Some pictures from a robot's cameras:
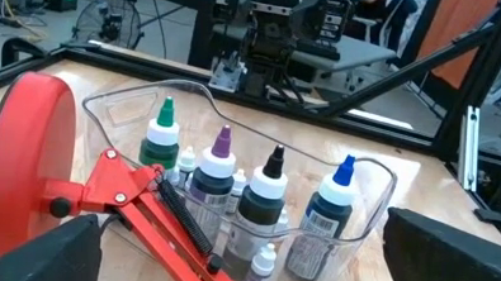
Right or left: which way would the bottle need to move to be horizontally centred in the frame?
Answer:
left
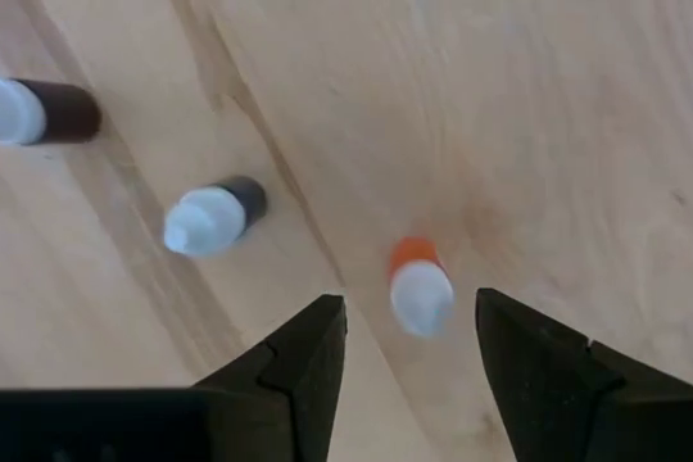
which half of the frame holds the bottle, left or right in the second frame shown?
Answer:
left
